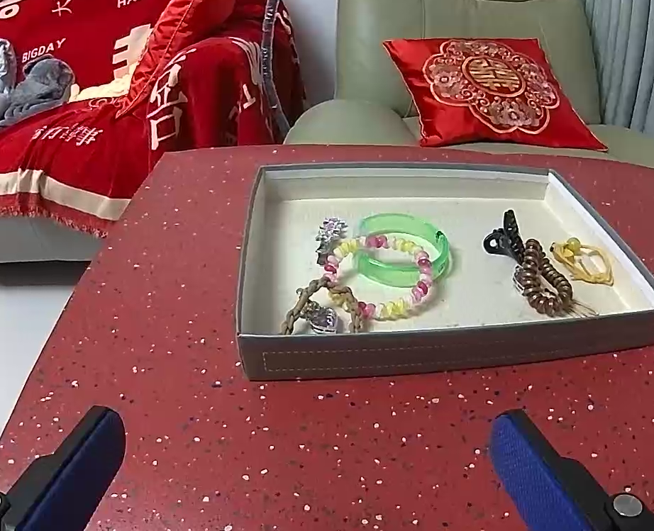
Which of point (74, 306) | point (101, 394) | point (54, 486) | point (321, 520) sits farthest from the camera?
point (74, 306)

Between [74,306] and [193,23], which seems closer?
[74,306]

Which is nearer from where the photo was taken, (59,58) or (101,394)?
(101,394)

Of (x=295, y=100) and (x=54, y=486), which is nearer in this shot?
(x=54, y=486)

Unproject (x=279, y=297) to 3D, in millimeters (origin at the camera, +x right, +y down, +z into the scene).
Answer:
(-31, 21, 291)

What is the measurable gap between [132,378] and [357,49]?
1.036m

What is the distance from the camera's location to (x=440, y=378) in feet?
0.781

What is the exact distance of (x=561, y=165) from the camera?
498mm

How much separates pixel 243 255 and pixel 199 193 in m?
0.178

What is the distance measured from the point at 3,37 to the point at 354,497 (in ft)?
5.842

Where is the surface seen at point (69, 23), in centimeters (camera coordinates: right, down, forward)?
(-86.2, -84.3, 114.0)

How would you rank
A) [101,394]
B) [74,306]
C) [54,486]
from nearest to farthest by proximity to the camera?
[54,486] < [101,394] < [74,306]

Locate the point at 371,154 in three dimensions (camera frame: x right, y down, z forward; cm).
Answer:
(5.2, -12.9, 49.6)

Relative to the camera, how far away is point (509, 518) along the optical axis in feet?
0.551

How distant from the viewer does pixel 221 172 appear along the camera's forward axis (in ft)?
1.508

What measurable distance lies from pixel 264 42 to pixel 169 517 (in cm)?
77.3

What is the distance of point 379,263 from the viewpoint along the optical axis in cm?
29.5

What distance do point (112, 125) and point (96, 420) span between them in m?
0.949

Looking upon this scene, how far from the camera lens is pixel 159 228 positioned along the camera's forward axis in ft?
1.218

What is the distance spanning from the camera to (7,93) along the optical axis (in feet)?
3.368

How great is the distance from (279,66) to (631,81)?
1042mm

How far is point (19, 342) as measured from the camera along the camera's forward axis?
3.114ft

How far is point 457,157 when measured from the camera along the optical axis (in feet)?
1.644
